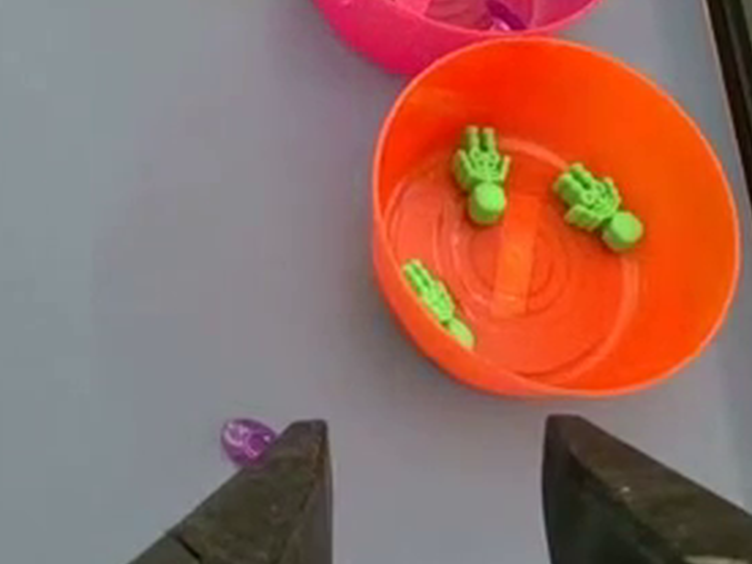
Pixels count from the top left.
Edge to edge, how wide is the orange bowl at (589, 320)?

About 114 mm.

